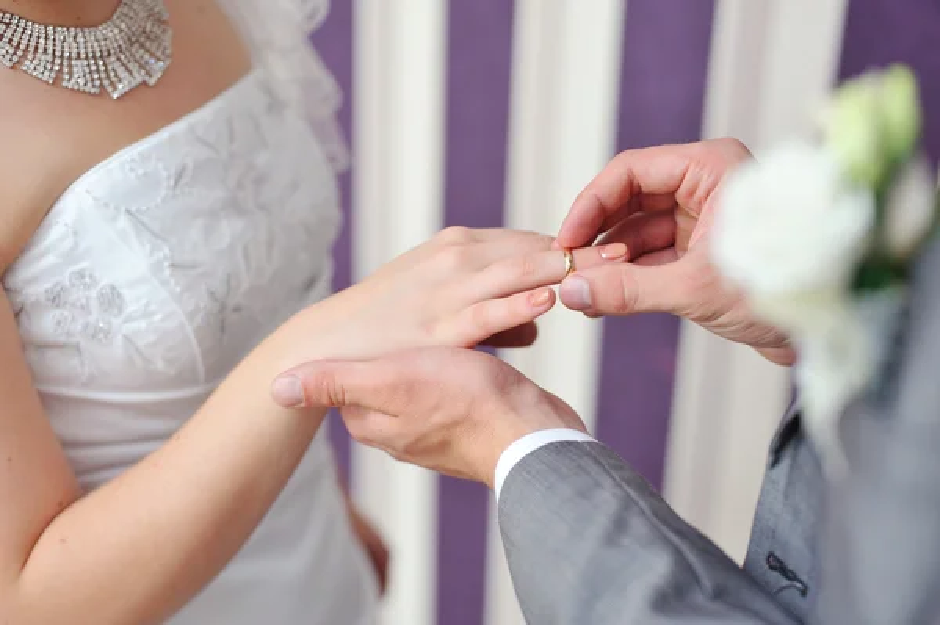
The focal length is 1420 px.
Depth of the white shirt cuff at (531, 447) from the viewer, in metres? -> 0.924 metres
